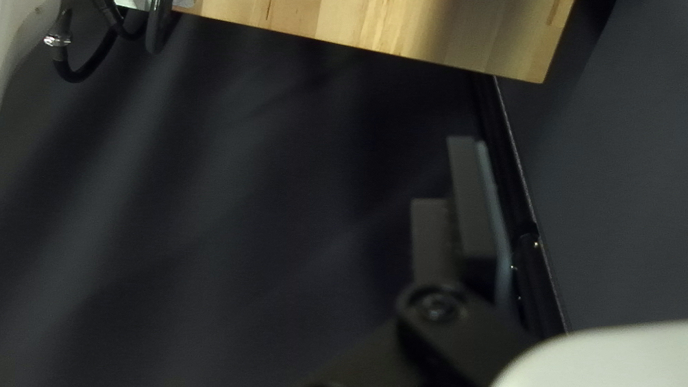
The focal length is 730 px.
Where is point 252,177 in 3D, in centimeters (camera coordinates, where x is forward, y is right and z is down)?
(87.9, -10.8, -2.0)

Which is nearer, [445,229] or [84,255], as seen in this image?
[445,229]

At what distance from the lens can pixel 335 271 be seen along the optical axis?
0.79 m

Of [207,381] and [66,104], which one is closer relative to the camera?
[207,381]

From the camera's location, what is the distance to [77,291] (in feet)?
2.42

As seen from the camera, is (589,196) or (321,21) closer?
(321,21)

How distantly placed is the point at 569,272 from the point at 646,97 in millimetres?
252

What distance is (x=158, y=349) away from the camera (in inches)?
27.69

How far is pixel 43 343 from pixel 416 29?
447 millimetres

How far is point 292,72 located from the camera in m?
1.03

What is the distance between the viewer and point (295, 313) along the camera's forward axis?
749mm

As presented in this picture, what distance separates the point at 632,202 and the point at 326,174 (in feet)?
1.23

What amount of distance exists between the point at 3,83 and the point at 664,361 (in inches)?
12.74

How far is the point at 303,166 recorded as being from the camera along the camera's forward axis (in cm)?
90.3

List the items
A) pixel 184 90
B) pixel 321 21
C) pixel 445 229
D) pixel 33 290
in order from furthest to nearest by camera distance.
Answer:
pixel 184 90 → pixel 33 290 → pixel 321 21 → pixel 445 229

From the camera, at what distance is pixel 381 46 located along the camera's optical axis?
0.58m

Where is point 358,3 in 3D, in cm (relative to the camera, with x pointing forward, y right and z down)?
(55.9, 1.2, -14.7)

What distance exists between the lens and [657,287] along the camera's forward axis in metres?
0.62

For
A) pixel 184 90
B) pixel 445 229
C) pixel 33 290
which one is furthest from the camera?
pixel 184 90

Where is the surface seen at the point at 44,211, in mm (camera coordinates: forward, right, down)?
(807, -320, 20)

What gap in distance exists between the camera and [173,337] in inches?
28.11

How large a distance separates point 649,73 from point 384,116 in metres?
0.42
